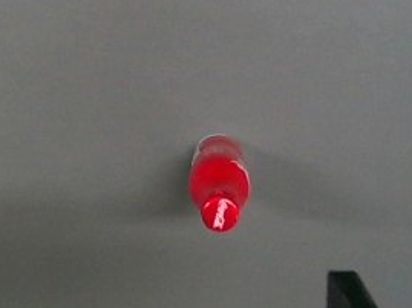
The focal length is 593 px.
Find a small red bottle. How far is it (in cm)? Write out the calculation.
Pixel: (221, 183)
Edge pixels: (189, 183), (250, 183)
Span in pixels = 250 − 189 = 61 px
Physical span ≈ 5.1 cm
Depth = focal length × physical span ÷ span in pixels = 593 × 5.1 ÷ 61 = 49.6 cm
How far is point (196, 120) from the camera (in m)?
0.610
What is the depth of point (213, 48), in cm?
60.3
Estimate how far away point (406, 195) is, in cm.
60.9
